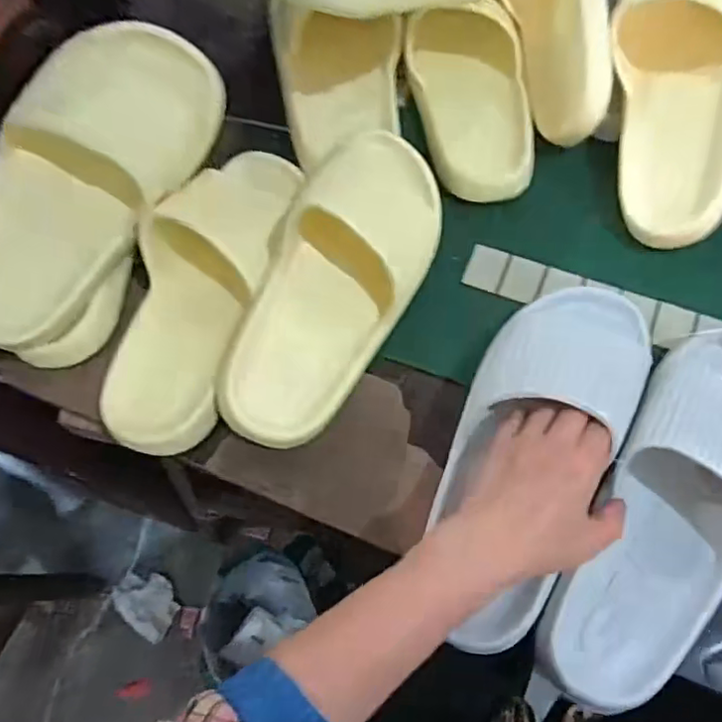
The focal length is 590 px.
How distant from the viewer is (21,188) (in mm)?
469

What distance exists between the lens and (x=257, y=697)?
284mm

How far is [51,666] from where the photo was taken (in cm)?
89.3

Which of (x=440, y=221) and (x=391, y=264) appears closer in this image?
(x=391, y=264)

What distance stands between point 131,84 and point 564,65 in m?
0.33

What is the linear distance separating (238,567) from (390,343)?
0.36 metres

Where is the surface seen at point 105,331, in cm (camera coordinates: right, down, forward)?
(-19.3, -1.6, 50.7)

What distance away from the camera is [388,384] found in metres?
0.45

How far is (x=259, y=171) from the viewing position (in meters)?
0.54

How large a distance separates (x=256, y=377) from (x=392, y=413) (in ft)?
0.32

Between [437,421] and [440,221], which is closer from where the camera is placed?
[437,421]

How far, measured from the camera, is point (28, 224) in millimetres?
471

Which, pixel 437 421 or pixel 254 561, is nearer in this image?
pixel 437 421

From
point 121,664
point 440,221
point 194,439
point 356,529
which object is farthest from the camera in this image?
point 121,664

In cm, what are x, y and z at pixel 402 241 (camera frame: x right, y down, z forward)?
(3.5, -8.5, 46.4)

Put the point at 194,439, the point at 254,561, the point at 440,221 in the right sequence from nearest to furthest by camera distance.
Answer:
the point at 194,439 < the point at 440,221 < the point at 254,561

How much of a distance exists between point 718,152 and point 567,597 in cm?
35.1

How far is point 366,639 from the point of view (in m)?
0.32

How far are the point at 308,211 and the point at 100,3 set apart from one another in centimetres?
24.3

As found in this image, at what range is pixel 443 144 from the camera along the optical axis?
51.2 centimetres

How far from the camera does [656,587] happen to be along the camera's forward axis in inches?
13.21

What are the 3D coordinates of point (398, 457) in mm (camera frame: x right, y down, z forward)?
(29, 72, 427)

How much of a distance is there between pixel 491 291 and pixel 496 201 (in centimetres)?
7.8
